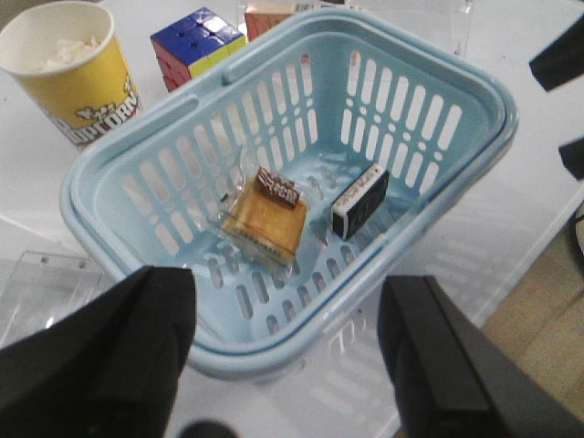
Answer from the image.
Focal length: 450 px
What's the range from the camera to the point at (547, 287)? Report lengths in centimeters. It's 122.3 centimetres away.
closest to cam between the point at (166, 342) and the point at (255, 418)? Closer: the point at (166, 342)
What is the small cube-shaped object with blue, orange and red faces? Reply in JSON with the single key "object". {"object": "puzzle cube"}
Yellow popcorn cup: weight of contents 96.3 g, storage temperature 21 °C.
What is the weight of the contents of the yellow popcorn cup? The contents of the yellow popcorn cup weigh 96.3 g.
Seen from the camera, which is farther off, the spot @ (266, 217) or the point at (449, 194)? The spot @ (266, 217) is further away.
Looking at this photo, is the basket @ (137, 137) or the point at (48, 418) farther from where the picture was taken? The basket @ (137, 137) is farther.
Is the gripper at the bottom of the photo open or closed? It is open
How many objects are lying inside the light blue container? There are two objects inside it.
